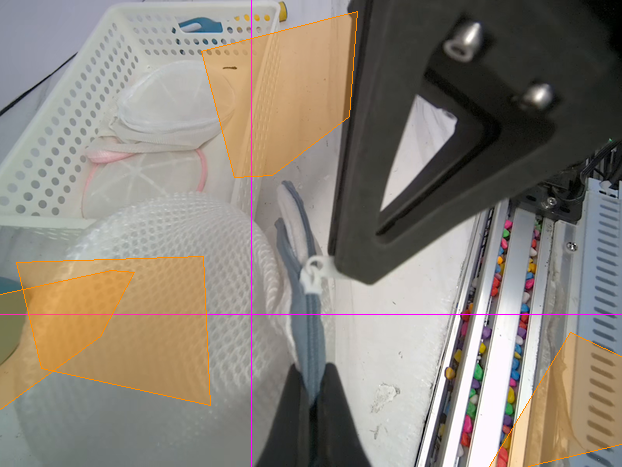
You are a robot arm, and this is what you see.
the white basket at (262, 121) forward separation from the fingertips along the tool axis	29.0 cm
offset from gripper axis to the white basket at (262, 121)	left by 6.9 cm, up by 5.3 cm
